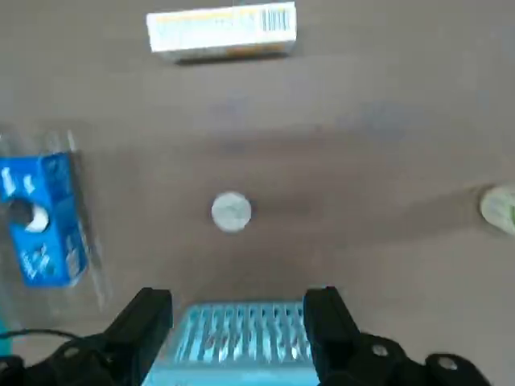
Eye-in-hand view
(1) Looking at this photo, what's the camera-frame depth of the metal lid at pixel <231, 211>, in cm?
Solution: 47.5cm.
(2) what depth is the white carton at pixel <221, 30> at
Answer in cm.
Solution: It's roughly 32.7cm from the lens.
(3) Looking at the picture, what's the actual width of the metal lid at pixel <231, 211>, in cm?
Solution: 6.1cm
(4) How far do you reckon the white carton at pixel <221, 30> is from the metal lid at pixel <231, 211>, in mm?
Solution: The distance is about 248mm.
